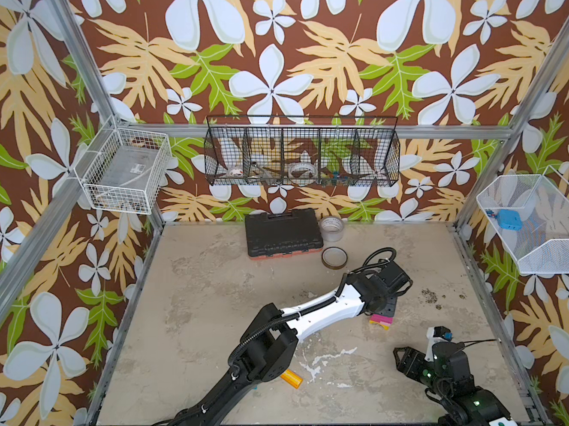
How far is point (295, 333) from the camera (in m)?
0.558
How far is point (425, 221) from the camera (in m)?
1.271
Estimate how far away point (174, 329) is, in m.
0.953
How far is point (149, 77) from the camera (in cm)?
84.7
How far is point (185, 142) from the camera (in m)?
0.996
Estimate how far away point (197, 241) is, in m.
1.185
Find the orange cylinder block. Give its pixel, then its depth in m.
(294, 380), 0.846 m
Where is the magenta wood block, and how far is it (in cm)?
(387, 320), 91.4 cm
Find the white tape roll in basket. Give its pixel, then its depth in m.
(296, 170), 0.994 m
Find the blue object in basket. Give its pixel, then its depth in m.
(509, 218), 0.873 m
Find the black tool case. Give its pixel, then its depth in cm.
(295, 231), 115.4 cm
